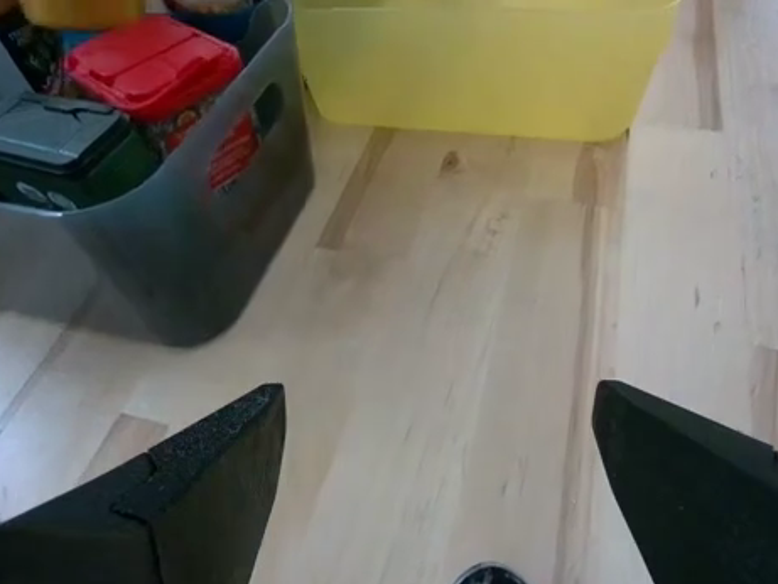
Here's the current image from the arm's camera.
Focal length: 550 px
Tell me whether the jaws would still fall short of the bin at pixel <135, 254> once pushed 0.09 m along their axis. No.
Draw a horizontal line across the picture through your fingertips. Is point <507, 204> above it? Yes.
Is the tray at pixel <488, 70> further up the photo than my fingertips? Yes.
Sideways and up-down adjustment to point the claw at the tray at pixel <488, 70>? Jog 0.033 m right and 0.074 m up.
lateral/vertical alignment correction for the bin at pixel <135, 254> 0.093 m left and 0.012 m up.
